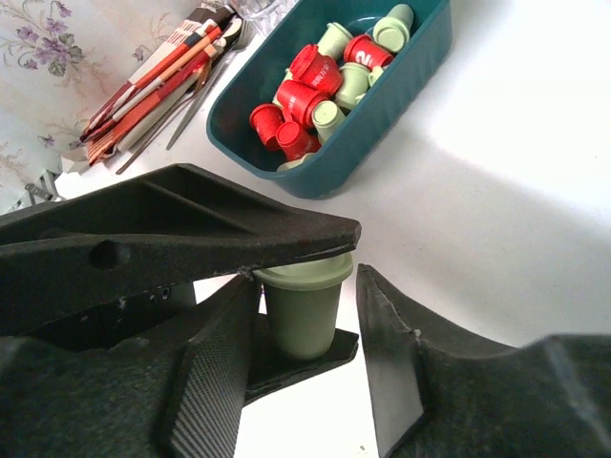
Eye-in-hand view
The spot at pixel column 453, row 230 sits 11.1 in from the camera.
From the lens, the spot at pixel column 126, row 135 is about 21.2 in away.
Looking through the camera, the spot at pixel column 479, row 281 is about 10.2 in away.
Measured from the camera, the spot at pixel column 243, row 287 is 5.0 in away.
